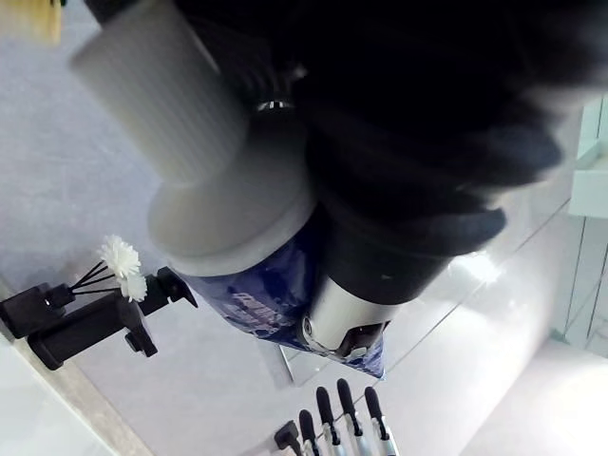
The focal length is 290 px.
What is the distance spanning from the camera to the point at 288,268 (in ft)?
0.273

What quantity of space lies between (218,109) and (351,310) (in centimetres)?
6.7

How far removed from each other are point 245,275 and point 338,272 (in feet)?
0.087

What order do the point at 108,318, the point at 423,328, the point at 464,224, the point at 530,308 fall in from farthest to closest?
the point at 530,308 > the point at 423,328 > the point at 108,318 > the point at 464,224

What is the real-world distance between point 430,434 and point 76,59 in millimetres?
1191

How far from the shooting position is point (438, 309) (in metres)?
0.857

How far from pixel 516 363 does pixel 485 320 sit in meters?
0.431

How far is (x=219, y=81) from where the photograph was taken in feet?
0.206

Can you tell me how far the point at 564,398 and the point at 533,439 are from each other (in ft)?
0.735

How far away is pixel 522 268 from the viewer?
3.637 ft

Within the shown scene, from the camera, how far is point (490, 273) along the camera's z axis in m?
0.985

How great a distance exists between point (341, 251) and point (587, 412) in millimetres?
1550

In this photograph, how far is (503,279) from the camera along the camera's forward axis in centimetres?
104.3

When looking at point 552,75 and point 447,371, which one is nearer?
point 552,75

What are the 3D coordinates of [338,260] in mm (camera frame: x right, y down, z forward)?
(8, 7, 81)

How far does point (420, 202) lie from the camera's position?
0.214 ft

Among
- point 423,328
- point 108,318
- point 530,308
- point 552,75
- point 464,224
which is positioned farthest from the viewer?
point 530,308

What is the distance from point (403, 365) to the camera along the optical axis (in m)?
0.802

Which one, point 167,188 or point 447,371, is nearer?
point 167,188

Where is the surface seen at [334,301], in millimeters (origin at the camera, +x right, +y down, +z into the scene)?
(7, 21, 92)

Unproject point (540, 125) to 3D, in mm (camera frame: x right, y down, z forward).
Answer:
(41, -20, 51)

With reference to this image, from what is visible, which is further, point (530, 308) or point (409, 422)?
point (530, 308)

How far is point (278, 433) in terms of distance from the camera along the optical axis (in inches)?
23.83
